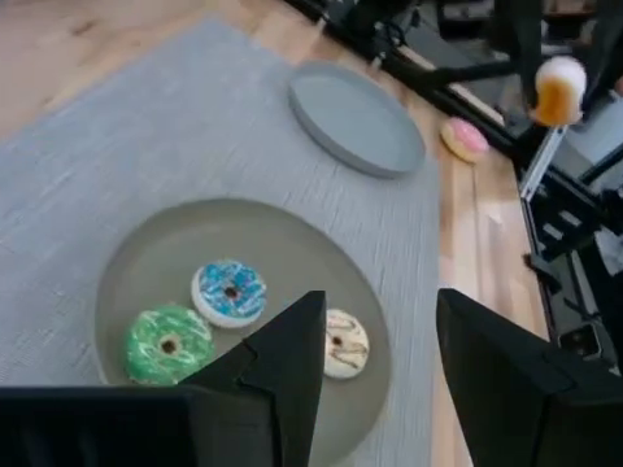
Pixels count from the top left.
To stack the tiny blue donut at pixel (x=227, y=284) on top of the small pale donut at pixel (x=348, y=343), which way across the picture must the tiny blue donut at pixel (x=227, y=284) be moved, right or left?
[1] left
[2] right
[2] right

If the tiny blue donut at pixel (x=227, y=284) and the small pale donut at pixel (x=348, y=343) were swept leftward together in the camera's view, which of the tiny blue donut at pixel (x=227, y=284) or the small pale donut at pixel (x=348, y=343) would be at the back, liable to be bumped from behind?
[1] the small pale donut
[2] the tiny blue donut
[1] the small pale donut

